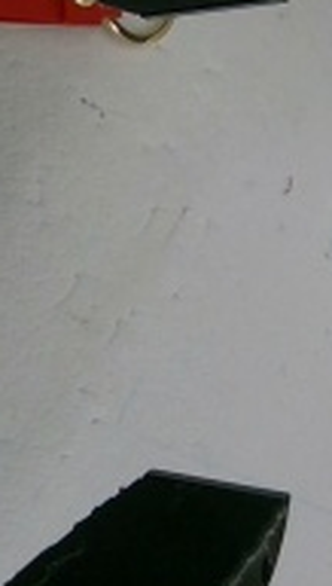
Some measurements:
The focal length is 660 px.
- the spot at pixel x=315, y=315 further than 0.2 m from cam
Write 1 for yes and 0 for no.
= 1
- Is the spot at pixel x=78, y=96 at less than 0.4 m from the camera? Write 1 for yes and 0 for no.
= 1
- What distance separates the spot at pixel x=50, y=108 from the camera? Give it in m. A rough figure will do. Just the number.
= 0.16
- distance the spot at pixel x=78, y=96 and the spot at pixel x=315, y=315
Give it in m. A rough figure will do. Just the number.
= 0.12
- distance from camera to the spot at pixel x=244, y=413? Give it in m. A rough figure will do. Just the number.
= 0.22
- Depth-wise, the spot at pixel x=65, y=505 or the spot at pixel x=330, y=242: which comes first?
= spot at pixel x=65, y=505
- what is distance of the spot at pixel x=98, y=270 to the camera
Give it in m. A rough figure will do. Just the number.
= 0.18
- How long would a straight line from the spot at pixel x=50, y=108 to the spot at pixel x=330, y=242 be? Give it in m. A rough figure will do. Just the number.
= 0.12
